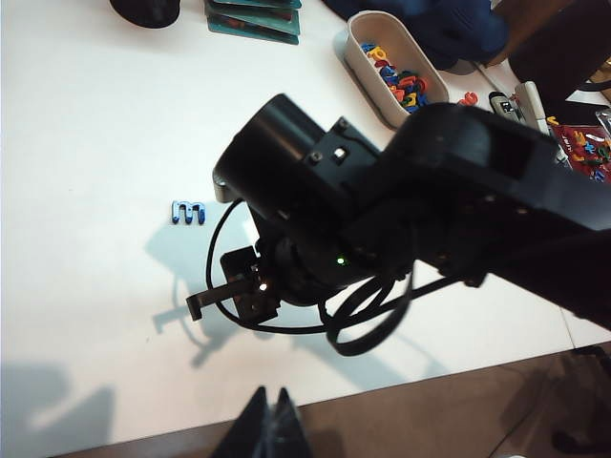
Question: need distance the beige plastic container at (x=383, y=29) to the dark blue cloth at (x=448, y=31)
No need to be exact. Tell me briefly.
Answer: Around 102 mm, point to point.

